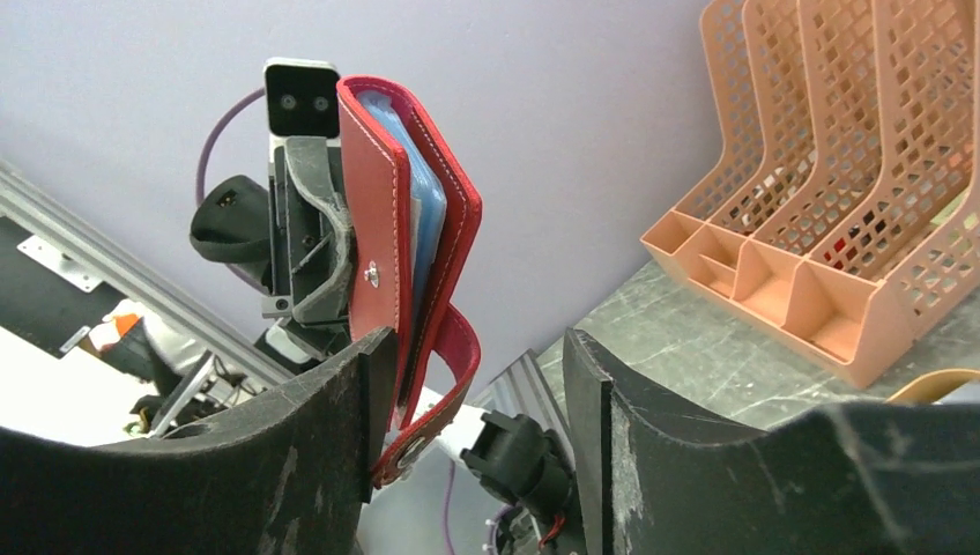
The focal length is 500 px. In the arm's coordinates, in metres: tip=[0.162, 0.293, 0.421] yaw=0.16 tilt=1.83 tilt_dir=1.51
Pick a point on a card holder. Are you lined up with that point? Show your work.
Card holder: at (376, 158)
Spot straight below the gripper: (479, 338)
Gap right in the picture ≈ 0.011 m (as if seen from straight overhead; perspective puts the point's pixel left of the landing spot)
Gap up in the picture ≈ 0.010 m
Picture right, in the arm's axes = (cos(yaw), sin(yaw)) = (cos(0.16), sin(0.16)) = (0.987, 0.159)
Picture up, in the arm's axes = (-sin(yaw), cos(yaw)) = (-0.159, 0.987)
Move = gap right · picture right + gap up · picture up = 0.011 · (0.987, 0.159) + 0.010 · (-0.159, 0.987) = (0.009, 0.012) m
Target = tip + move = (0.162, 0.293) + (0.009, 0.012) = (0.171, 0.305) m
Length of the move = √(0.009² + 0.012²) = 0.015 m
Lined up (within 0.02 m)? 0.015 < 0.02, so yes
